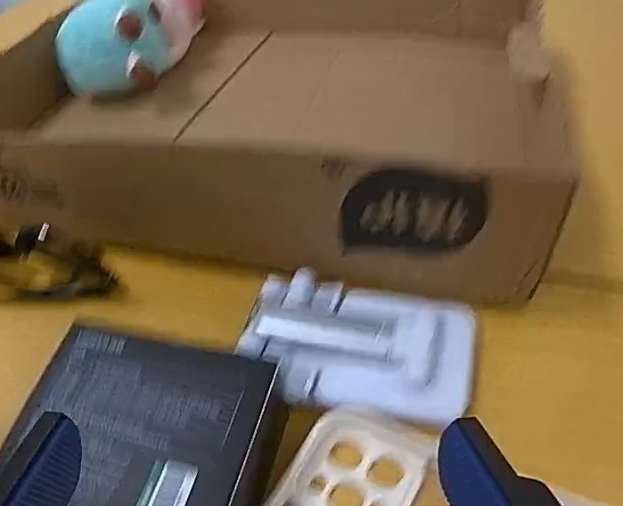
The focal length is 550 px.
**Question:** In this picture, how far from the camera is the spot at column 281, row 122? Round it.
**Answer:** about 41cm

**Question:** The spot at column 291, row 299 is how far from the camera? Round it.
**Answer:** about 27cm

**Question:** Is the spot at column 430, row 247 at less than 40cm from the camera? Yes or no?
**Answer:** yes

**Question:** Estimate how far from the lens the spot at column 253, row 348 is. Round it.
**Answer:** about 25cm

**Question:** Find the real distance, not the image one, between the spot at column 430, row 247 and the spot at column 253, row 348. Round it.
**Answer:** about 9cm

**Question:** Is the spot at column 395, row 125 less than 20cm out from the lens? Yes or no?
**Answer:** no

